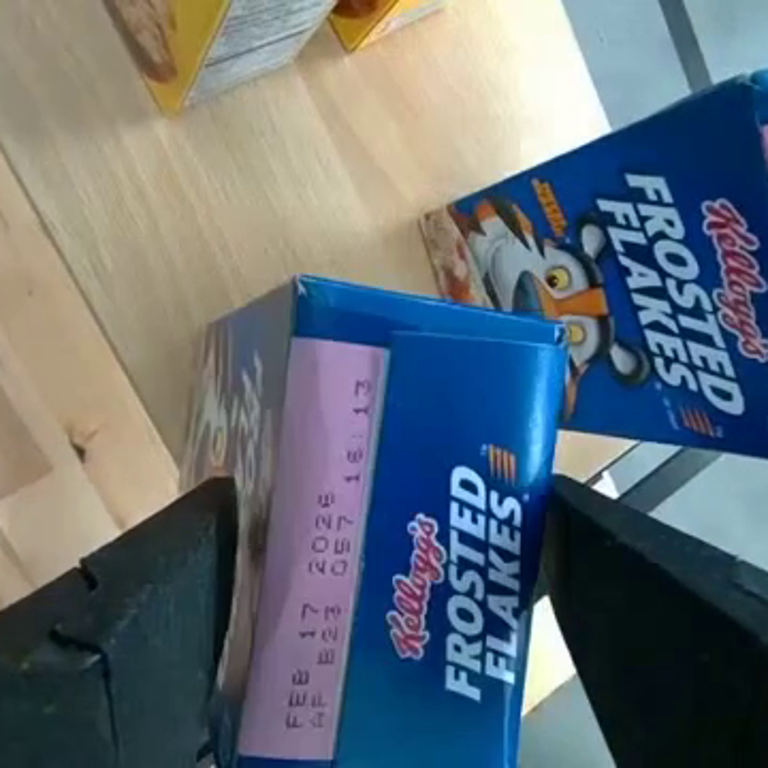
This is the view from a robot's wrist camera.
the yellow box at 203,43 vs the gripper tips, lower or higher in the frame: higher
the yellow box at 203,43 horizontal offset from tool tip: 0.04 meters to the left
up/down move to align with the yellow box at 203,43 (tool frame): 0.07 meters up
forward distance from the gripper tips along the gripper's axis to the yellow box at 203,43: 0.08 meters
